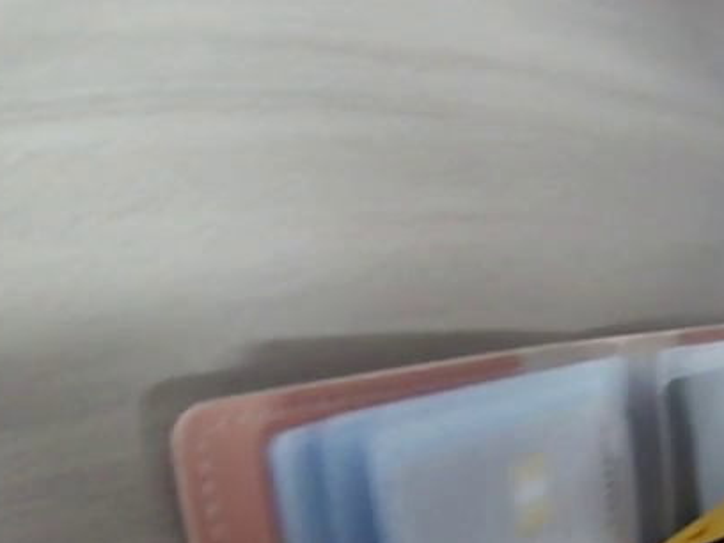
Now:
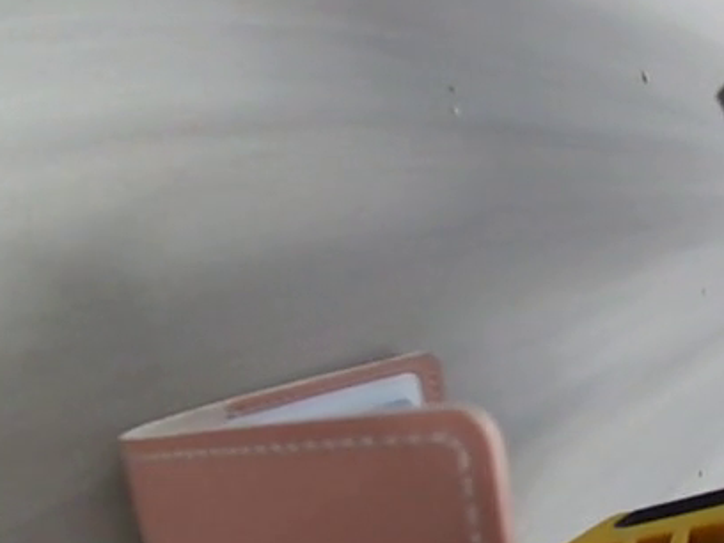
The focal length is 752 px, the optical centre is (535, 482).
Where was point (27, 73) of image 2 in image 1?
[582, 31]
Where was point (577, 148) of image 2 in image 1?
out of view
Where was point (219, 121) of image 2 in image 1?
[712, 117]
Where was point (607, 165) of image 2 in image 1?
out of view
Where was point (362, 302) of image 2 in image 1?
out of view
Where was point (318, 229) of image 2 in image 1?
out of view
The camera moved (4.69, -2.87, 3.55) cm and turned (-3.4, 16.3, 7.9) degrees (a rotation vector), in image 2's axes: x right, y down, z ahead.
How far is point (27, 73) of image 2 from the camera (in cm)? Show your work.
Same point in image 1: (582, 31)
Lens distortion: too large to triangulate
Depth by eye ≈ 8.8 cm
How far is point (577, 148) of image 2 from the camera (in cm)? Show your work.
Same point in image 1: out of view, so can't triangulate
Depth by eye ≈ 25.0 cm
